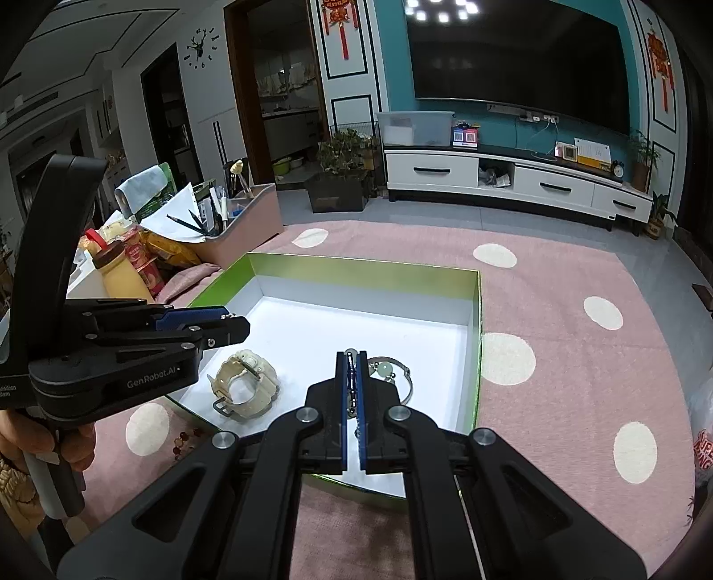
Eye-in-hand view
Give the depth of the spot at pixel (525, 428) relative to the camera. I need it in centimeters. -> Approximately 17.6 cm.
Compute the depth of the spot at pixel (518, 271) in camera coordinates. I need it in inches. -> The depth is 13.7 in.
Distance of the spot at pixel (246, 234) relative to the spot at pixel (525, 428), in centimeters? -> My estimate is 50.0 cm.
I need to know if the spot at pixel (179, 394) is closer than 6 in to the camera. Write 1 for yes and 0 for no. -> 0
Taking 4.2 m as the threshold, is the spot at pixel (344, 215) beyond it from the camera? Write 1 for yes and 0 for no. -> 0
